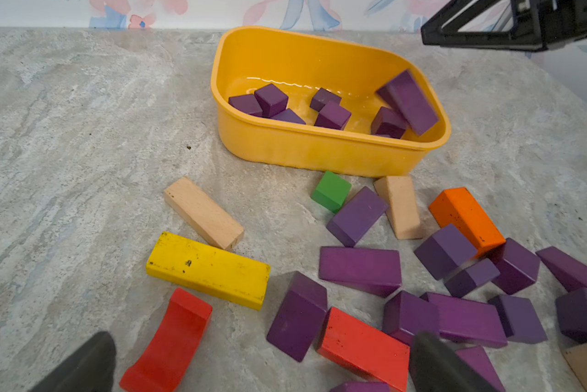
Which way should I slide the crop box to centre the red block at column 153, row 377, left or right? left
Does moving the red block at column 153, row 377 rightward, as the camera sees it, eat into the gap between it and the purple brick at column 364, row 209? yes
With pixel rows counted downward from the top edge, which has the smaller row number, the red block at column 153, row 377 or the purple brick at column 364, row 209? the purple brick
